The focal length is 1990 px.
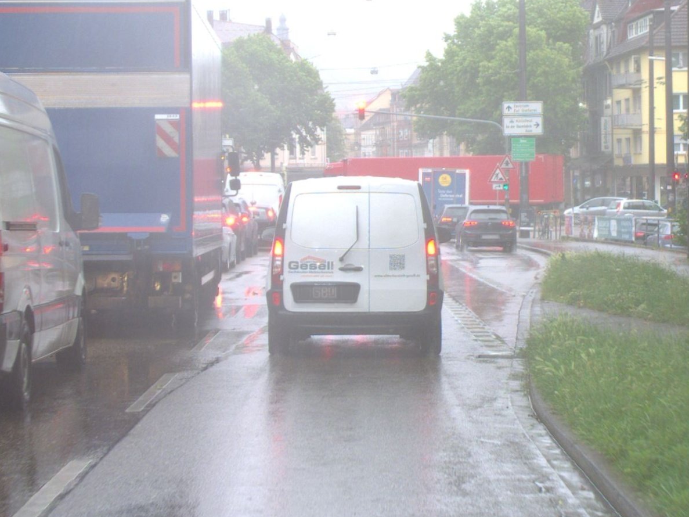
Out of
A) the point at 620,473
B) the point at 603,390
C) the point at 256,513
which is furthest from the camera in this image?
the point at 256,513

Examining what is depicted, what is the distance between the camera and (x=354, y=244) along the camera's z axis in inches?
754

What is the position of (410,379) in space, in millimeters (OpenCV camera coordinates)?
(636, 1152, 19171)

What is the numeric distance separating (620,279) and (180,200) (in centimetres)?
876

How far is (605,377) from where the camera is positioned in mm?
14131

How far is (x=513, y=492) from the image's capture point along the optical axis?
34.9 feet

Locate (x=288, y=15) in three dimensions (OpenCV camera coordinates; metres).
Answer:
(-0.62, -2.70, 22.22)

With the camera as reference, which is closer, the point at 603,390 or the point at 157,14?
the point at 603,390

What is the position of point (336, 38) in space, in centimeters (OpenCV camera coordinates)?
(-8, -245, 2231)

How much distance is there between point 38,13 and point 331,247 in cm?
518

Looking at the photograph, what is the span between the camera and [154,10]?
22.3 meters

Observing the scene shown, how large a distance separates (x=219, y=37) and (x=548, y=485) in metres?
12.2

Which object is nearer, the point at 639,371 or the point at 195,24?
the point at 639,371

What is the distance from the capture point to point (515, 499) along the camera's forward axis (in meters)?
10.4

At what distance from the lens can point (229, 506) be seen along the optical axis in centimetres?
2214

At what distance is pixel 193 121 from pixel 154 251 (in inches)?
59.6

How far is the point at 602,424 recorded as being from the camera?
1234 centimetres

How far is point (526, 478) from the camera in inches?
442

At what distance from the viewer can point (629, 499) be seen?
10185 millimetres

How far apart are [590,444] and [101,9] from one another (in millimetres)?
11680

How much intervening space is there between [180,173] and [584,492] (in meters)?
12.3

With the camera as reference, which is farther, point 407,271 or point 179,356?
point 179,356

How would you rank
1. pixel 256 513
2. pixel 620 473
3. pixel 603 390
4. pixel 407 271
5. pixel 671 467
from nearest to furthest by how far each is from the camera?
pixel 671 467 < pixel 620 473 < pixel 603 390 < pixel 407 271 < pixel 256 513
